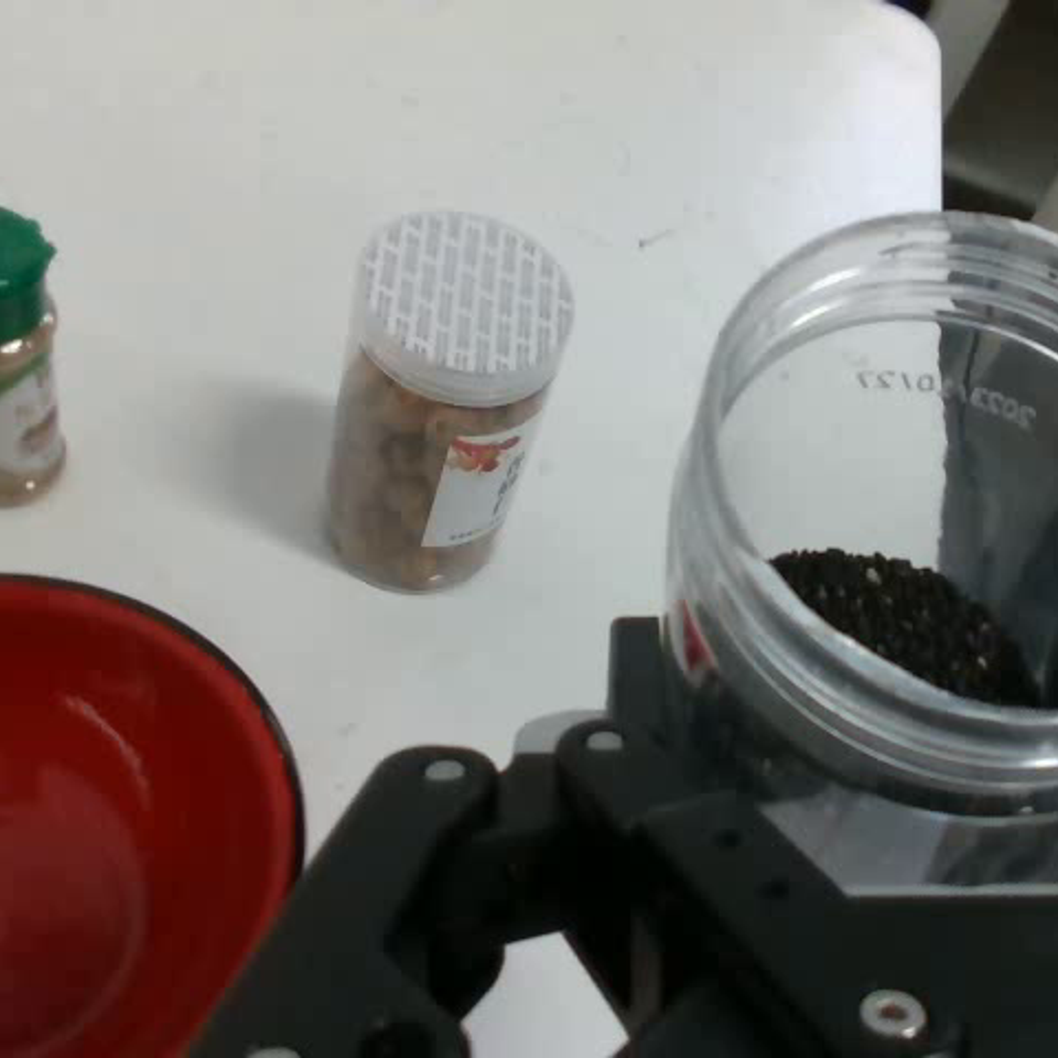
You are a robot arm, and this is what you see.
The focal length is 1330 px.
* **the red bowl distance from viewpoint:** 38.0 cm
* **grip width for the jar located at [463, 309]:** 6.1 cm
